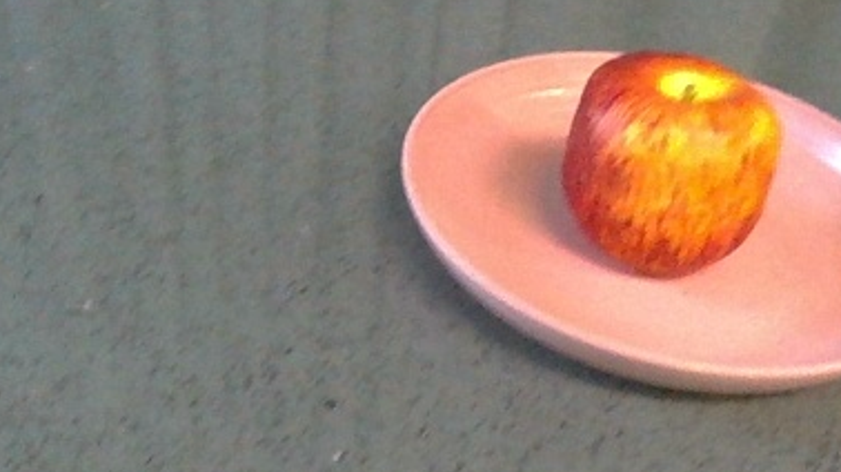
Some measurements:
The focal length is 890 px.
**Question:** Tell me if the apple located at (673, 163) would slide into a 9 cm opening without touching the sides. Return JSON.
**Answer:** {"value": true}

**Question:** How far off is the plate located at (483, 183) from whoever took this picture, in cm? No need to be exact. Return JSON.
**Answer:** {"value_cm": 34}

